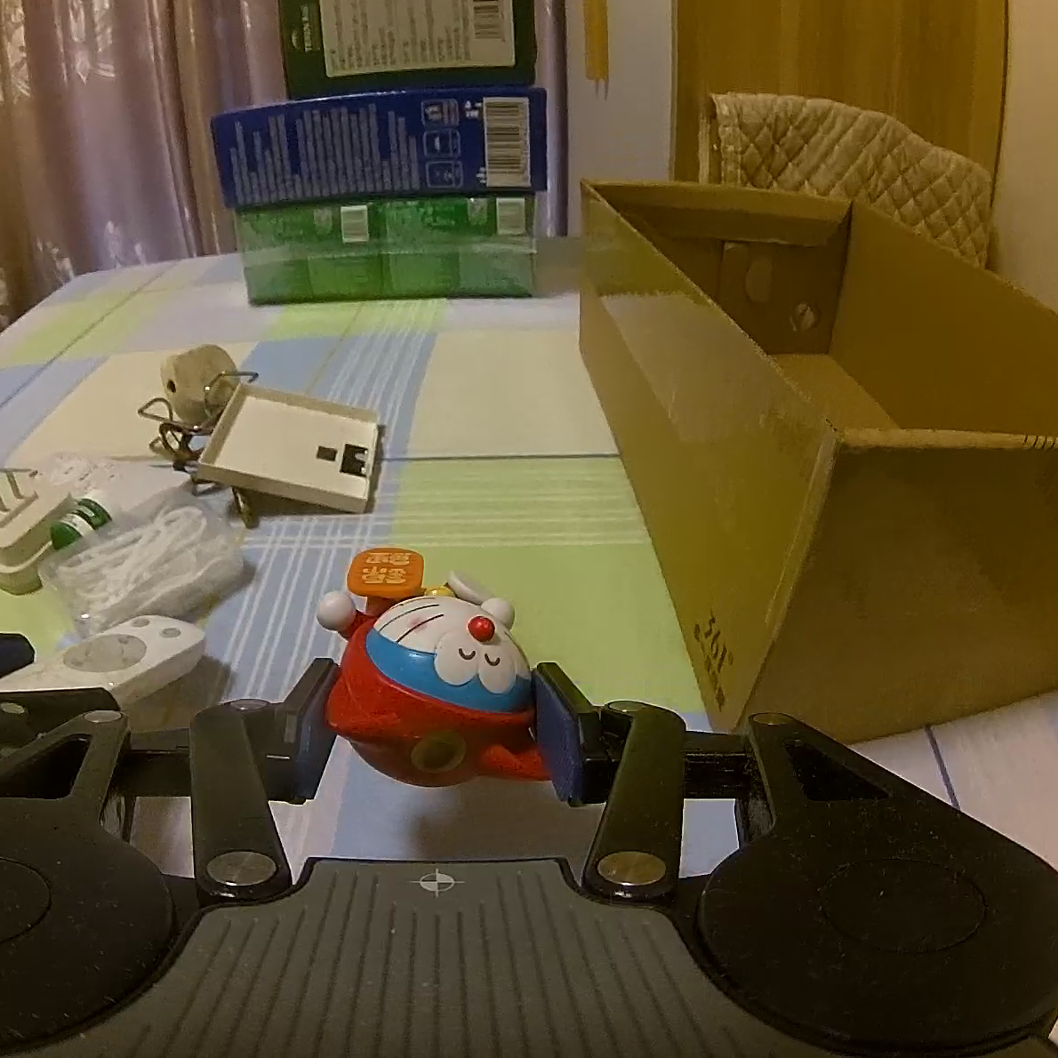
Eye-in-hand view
Question: With pixel columns counted from the left edge, is the centre column minus the white remote's column negative or positive?
1. positive 2. negative
Answer: 1

Question: If the arm on the image's right takes whichever of the two is further right, which does it take, the white remote or the red Doraemon toy?
1. the red Doraemon toy 2. the white remote
Answer: 1

Question: If you ran a tape measure from the lens to each object, which of the red Doraemon toy or the white remote would give the larger reading?
1. the red Doraemon toy 2. the white remote
Answer: 2

Question: If you stood behind the camera looking the way it points, which hand would be on the side of the cardboard box located at (889,474): right or left?
1. right 2. left
Answer: 1

